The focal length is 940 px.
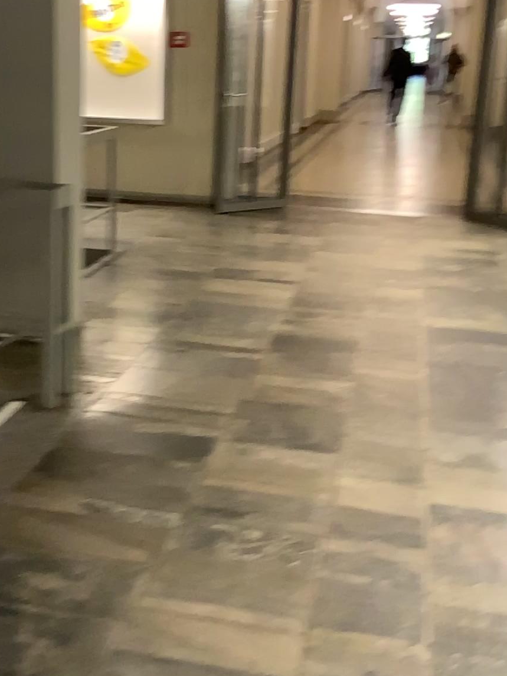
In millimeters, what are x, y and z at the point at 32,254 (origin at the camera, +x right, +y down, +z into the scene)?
(-905, -339, 3803)

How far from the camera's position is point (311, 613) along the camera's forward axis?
8.38 ft

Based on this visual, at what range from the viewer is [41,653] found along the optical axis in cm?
231

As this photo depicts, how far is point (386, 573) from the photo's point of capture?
277 cm

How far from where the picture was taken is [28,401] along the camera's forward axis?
3.77 meters

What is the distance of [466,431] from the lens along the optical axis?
12.5ft

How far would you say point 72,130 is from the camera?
14.7 feet

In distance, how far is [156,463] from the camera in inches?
133

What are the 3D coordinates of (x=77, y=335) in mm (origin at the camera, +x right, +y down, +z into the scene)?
(-881, -16, 4668)

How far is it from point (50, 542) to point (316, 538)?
0.80m

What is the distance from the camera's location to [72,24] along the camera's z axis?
4.38 meters

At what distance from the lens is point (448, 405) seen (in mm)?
4073

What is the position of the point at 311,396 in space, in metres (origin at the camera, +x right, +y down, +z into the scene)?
(0.25, 0.25, 4.10)

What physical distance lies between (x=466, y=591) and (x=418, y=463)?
2.77 ft
